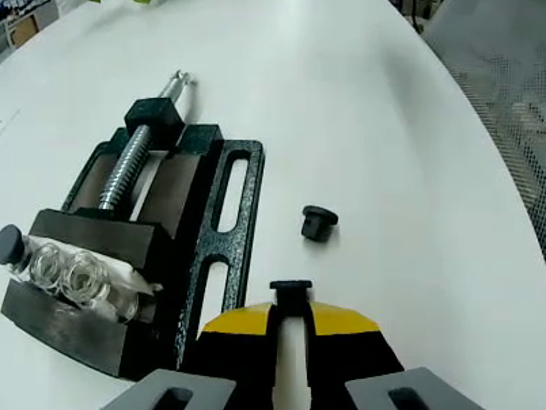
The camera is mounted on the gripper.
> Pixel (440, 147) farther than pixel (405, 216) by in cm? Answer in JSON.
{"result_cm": 3.1}
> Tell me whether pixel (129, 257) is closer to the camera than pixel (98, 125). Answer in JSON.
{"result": true}
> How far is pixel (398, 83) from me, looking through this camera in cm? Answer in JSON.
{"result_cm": 23.7}
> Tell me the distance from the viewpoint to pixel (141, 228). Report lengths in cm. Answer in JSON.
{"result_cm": 10.8}
